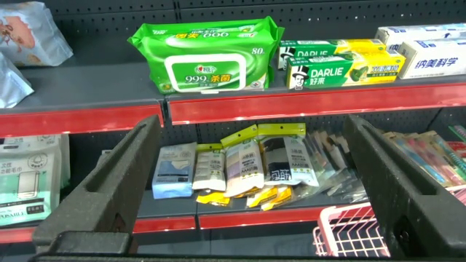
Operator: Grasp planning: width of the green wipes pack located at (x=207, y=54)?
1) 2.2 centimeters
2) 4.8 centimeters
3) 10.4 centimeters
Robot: 3)
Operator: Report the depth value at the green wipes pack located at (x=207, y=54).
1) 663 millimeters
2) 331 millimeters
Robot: 2)
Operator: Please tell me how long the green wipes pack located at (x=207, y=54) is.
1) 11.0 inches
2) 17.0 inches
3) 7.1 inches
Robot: 3)
